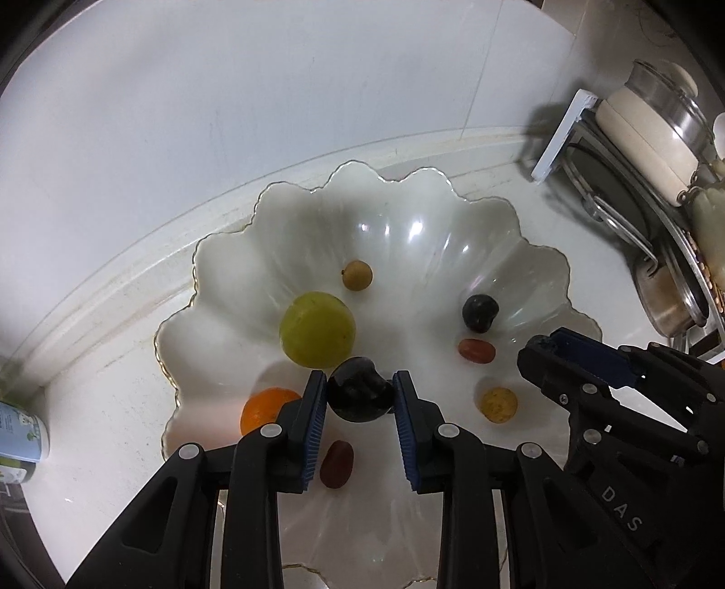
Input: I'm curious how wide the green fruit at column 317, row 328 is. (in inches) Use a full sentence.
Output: The estimated width of the green fruit at column 317, row 328 is 1.8 in.
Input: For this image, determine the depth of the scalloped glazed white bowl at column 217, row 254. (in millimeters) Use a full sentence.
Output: From the lens, the scalloped glazed white bowl at column 217, row 254 is about 157 mm away.
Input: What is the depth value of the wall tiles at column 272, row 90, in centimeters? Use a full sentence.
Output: The wall tiles at column 272, row 90 appears at a camera distance of 13.3 cm.
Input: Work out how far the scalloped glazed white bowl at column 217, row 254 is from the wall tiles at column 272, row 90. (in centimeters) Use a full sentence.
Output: From the scalloped glazed white bowl at column 217, row 254 to the wall tiles at column 272, row 90 it is 11.4 cm.
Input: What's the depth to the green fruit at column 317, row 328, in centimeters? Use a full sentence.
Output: Measured from the camera, the green fruit at column 317, row 328 is 15.8 cm away.
